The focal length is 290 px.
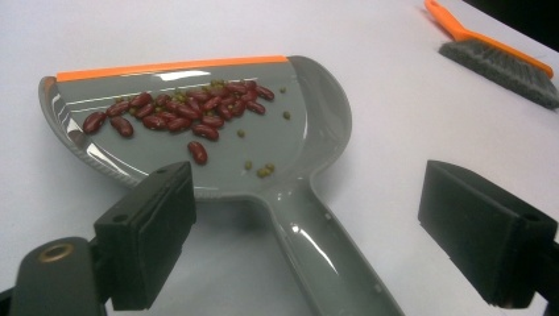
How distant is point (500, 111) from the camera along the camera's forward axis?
0.295 m

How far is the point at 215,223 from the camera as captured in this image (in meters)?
0.151

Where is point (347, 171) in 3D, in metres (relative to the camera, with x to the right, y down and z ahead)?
(0.046, 0.009, 0.195)

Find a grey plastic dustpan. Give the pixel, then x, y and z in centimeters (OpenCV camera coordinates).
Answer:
(290, 163), at (0.7, 0.4, 18.6)

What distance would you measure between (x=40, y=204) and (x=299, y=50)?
0.240 m

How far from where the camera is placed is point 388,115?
0.248 metres

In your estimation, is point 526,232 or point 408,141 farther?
point 408,141

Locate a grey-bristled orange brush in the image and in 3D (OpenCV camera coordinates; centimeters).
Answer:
[495, 55], at (26.7, -12.7, 35.2)

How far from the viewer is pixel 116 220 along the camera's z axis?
6.2cm

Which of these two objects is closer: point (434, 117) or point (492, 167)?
point (492, 167)

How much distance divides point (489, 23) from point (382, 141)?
1.462 feet

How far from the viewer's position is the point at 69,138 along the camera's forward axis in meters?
0.158

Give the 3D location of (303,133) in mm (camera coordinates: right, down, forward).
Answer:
(17, -18, 207)

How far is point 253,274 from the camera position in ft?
0.453

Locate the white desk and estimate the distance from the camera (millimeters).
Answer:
(396, 119), 246 millimeters

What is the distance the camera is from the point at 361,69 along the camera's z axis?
0.289m

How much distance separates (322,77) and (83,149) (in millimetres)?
170

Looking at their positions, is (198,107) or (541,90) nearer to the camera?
(198,107)

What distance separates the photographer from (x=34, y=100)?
0.177 meters

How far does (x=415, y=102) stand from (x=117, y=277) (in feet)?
0.911
